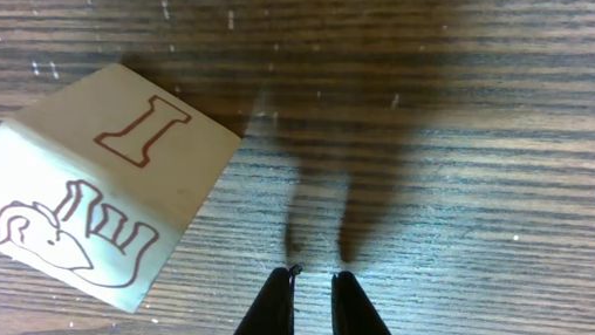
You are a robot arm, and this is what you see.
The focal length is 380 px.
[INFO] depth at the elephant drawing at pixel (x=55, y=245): 6.6 cm
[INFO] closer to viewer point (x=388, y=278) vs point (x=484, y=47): point (x=484, y=47)
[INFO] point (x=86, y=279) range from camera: 7.0 cm
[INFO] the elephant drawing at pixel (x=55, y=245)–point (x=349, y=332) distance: 5.1 cm
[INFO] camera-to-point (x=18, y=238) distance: 6.7 cm
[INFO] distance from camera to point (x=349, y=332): 6.5 cm
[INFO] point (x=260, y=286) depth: 11.1 cm
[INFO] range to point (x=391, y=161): 8.2 cm
